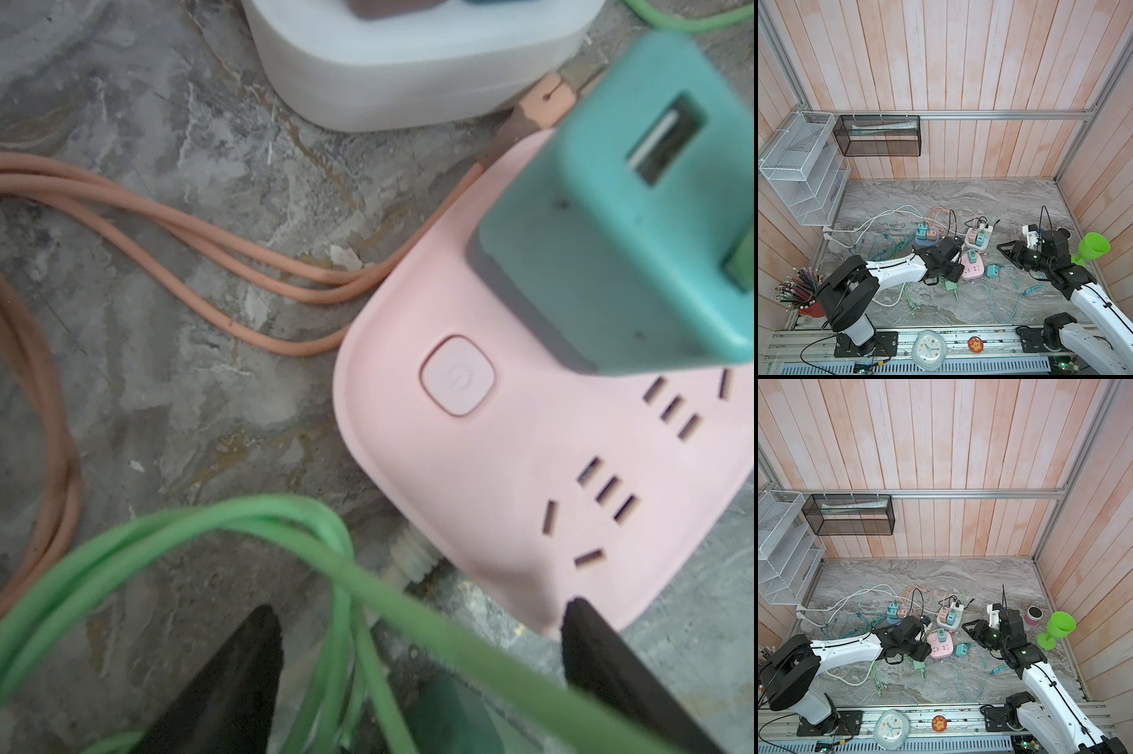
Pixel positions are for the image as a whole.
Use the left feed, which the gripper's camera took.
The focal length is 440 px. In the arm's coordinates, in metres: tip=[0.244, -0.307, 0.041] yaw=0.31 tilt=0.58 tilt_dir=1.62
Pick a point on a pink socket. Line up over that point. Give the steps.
Pink socket: pixel (517, 463)
Going straight down, the gripper lands at: (398, 574)
Gap right in the picture ≈ 0.024 m
Gap up in the picture ≈ 0.032 m
Picture right, in the arm's axes = (cos(yaw), sin(yaw)) = (cos(0.31), sin(0.31)) = (0.952, 0.305)
Picture up, in the arm's axes = (-sin(yaw), cos(yaw)) = (-0.305, 0.952)
Move = gap right · picture right + gap up · picture up = 0.024 · (0.952, 0.305) + 0.032 · (-0.305, 0.952) = (0.013, 0.038) m
Goal = tip + move = (0.244, -0.307) + (0.013, 0.038) = (0.257, -0.269) m
Distance to move = √(0.013² + 0.038²) = 0.040 m
Lined up before moving (within 0.02 m)? 0.040 ≥ 0.02, so no
